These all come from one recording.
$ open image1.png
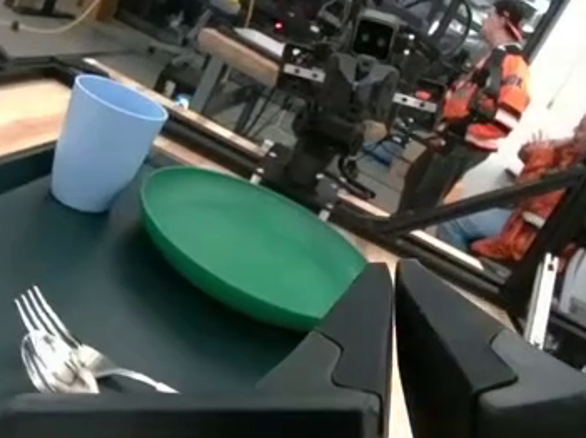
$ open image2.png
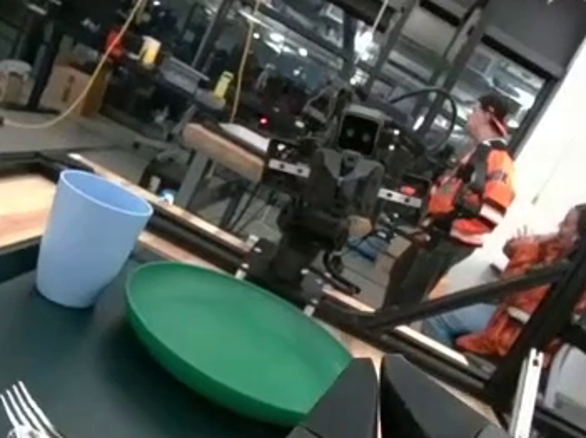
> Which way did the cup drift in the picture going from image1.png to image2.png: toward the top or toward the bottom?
toward the bottom
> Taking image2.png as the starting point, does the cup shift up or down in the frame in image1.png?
up
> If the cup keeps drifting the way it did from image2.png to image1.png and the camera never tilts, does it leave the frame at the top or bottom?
top
